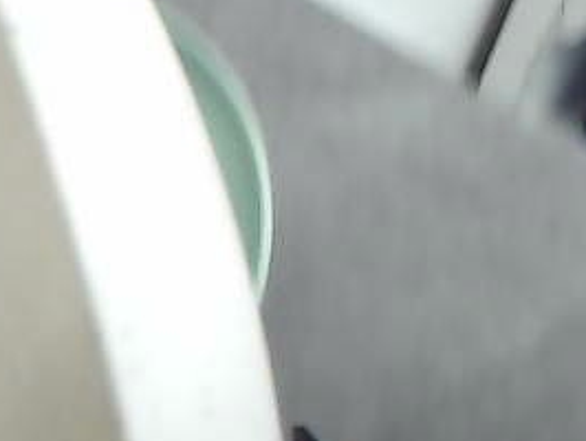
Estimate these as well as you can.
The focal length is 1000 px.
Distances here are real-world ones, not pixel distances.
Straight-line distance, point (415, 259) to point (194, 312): 23.5 inches.
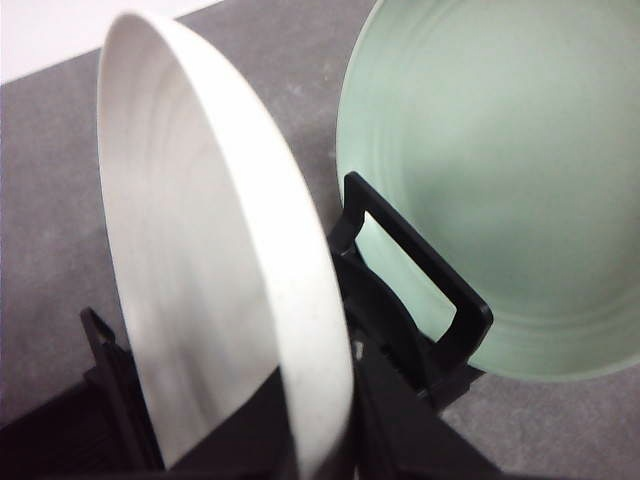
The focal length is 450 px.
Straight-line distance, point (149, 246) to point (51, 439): 4.8 inches.
